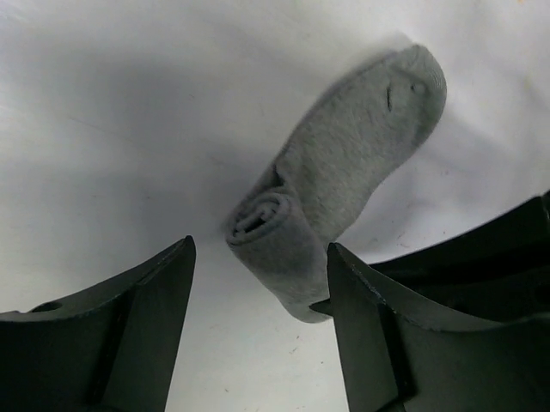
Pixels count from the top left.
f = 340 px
Do you think the spot at <216, 64> or the grey sock at <344, 180> is closer to the camera? Answer in a sentence.
In this photo, of the spot at <216, 64> and the grey sock at <344, 180>, the one closer to the camera is the spot at <216, 64>.

Does the spot at <390, 311> or the spot at <431, 299> sit farther from the camera? Answer in a sentence.
Of the spot at <390, 311> and the spot at <431, 299>, the one farther from the camera is the spot at <431, 299>.

What's the range from the camera to the spot at <56, 287>? Answer in centimetres. Answer in a sentence.
From the lens, the spot at <56, 287> is about 15.0 centimetres away.

